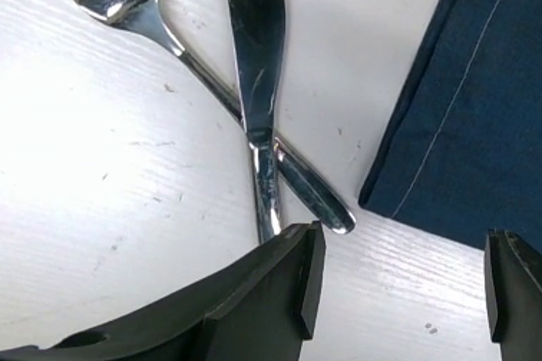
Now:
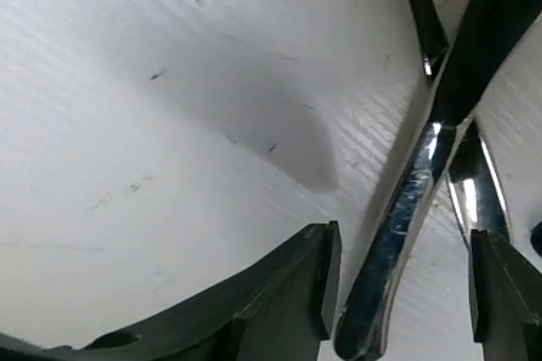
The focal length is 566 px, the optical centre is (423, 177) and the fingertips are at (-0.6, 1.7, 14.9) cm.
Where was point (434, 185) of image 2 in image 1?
[277, 185]
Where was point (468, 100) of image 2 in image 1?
[265, 129]
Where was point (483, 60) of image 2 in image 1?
[263, 107]
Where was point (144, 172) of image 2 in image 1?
[115, 236]
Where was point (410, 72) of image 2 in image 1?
[234, 128]
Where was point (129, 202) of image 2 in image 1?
[116, 258]
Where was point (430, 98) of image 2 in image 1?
[246, 137]
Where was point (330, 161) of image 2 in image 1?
[218, 194]
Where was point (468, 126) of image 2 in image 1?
[276, 145]
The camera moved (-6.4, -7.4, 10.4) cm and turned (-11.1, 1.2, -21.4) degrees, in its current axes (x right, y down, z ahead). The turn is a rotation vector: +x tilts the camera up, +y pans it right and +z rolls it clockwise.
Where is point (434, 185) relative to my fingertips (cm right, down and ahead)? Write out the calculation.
Match in image 1: (277, 185)
Lens distortion: small
Corrected for the turn = (277, 185) rotated by (11.1, -1.2, 21.4) degrees = (289, 18)
Disparity in y = 18 - 185 = -167 px
Pixels from centre = 18 - 177 = -159 px
Depth = (focal length * move down - pixels from centre * move ahead) / disparity = (566 * (-7.4) - (-159) * 10.4) / (-167) = (-4188.4 - (-1653.6)) / (-167) = -2534.8 / (-167) = 15.2 cm
Right of the camera = (x - centre x) * depth / focal length = (434 - 423) * 15.2 / 566 = 0.3 cm
Down from the camera = (y - centre y) * depth / focal length = (185 - 177) * 15.2 / 566 = 0.2 cm
Offset = (right, down, depth) - fingertips = (0.3, 0.2, 15.2) - (-0.6, 1.7, 14.9) = (0.9, -1.5, 0.3) cm
Is that point where the fingertips would close? maybe
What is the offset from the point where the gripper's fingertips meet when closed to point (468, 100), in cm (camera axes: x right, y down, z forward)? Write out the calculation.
Match in image 1: (265, 129)
Lens distortion: small
Corrected for the turn = (265, 129) rotated by (11.1, -1.2, 21.4) degrees = (296, -43)
Disparity in x = 296 - 468 = -172 px
Pixels from centre = 296 - 423 = -127 px
Depth = (focal length * move right - pixels from centre * move ahead) / disparity = (566 * (-6.4) - (-127) * 10.4) / (-172) = (-3622.4 - (-1320.8)) / (-172) = -2301.6 / (-172) = 13.4 cm
Right of the camera = (x - centre x) * depth / focal length = (468 - 423) * 13.4 / 566 = 1.1 cm
Down from the camera = (y - centre y) * depth / focal length = (100 - 177) * 13.4 / 566 = -1.8 cm
Offset = (right, down, depth) - fingertips = (1.1, -1.8, 13.4) - (-0.6, 1.7, 14.9) = (1.7, -3.5, -1.5) cm
Is that point where the fingertips would close? no
